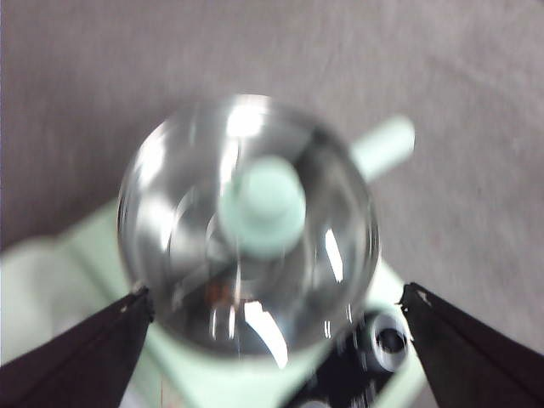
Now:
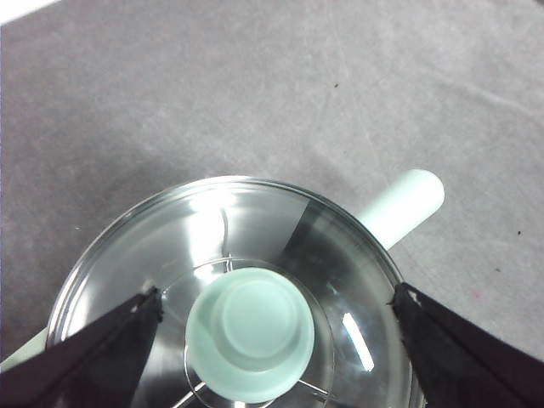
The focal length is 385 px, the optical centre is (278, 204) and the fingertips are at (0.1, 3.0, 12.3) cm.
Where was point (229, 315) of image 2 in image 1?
[252, 188]
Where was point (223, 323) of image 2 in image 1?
[248, 193]
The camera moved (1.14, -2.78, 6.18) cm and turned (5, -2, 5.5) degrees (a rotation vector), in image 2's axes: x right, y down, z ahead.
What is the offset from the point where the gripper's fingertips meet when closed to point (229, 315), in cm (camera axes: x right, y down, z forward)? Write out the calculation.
Match in image 1: (252, 188)
Lens distortion: small
Corrected for the turn = (252, 188) rotated by (-5, 2, -5.5) degrees = (266, 223)
Parallax in y = 223 − 315 = -92 px
Pixels from centre = 223 − 204 = 19 px
Depth = (focal length × move down − pixels from centre × move ahead) ÷ parallax = (385 × (-2.78) − 19 × 6.18) ÷ (-92) = (-1070.3 − 117.42) ÷ (-92) = -1187.72 ÷ (-92) = 12.9 cm
Right of the camera = (x − centre x) × depth ÷ focal length = (229 − 278) × 12.9 ÷ 385 = -1.6 cm
Down from the camera = (y − centre y) × depth ÷ focal length = (315 − 204) × 12.9 ÷ 385 = 3.7 cm
From the fingertips = (right, down, depth) − fingertips = (-1.6, 3.7, 12.9) − (0.1, 3.0, 12.3) = (-1.7, 0.7, 0.6) cm
Between the fingers? yes
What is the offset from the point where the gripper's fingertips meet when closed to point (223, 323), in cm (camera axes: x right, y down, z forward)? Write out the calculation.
Match in image 1: (248, 193)
Lens distortion: small
Corrected for the turn = (248, 193) rotated by (-5, 2, -5.5) degrees = (262, 229)
Parallax in y = 229 − 323 = -94 px
Pixels from centre = 229 − 204 = 25 px
Depth = (focal length × move down − pixels from centre × move ahead) ÷ parallax = (385 × (-2.78) − 25 × 6.18) ÷ (-94) = (-1070.3 − 154.5) ÷ (-94) = -1224.8 ÷ (-94) = 13.0 cm
Right of the camera = (x − centre x) × depth ÷ focal length = (223 − 278) × 13.0 ÷ 385 = -1.9 cm
Down from the camera = (y − centre y) × depth ÷ focal length = (323 − 204) × 13.0 ÷ 385 = 4.0 cm
From the fingertips = (right, down, depth) − fingertips = (-1.9, 4.0, 13.0) − (0.1, 3.0, 12.3) = (-2.0, 1.0, 0.7) cm
Between the fingers? maybe
